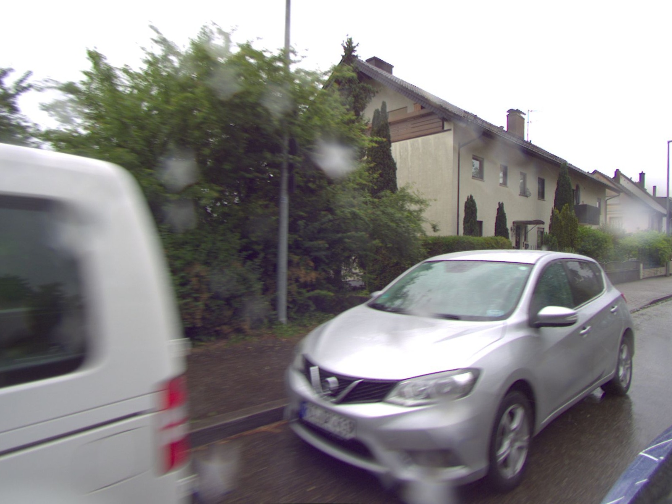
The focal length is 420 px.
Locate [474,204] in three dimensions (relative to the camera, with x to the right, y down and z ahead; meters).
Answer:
(5.62, -1.87, 17.24)

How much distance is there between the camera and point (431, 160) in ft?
60.1

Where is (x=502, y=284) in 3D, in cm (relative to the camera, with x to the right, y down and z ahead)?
(215, 40, 549)

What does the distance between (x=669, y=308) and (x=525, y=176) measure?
1327 cm

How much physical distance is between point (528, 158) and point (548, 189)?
3545 millimetres

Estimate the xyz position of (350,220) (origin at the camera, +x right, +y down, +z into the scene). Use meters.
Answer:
(0.28, -0.60, 8.30)

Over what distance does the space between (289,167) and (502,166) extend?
16.2 metres

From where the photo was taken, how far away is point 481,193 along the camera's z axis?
19.5m

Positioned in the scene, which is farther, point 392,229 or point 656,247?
point 656,247

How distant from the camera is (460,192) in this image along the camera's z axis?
1793 centimetres

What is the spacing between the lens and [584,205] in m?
28.9

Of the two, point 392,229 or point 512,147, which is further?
point 512,147

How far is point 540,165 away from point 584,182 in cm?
892

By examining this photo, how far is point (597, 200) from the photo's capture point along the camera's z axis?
112 ft

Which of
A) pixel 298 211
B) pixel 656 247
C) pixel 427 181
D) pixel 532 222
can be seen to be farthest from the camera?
pixel 656 247

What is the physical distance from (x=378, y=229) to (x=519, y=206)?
54.3ft

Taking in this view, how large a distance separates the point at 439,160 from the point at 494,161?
407cm

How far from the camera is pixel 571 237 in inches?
732

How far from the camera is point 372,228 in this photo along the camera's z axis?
917cm

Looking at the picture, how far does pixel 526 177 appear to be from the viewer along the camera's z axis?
23.7 metres

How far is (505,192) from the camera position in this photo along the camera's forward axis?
841 inches

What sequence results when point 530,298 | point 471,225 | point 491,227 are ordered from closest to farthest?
point 530,298 < point 471,225 < point 491,227

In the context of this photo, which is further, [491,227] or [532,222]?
[532,222]
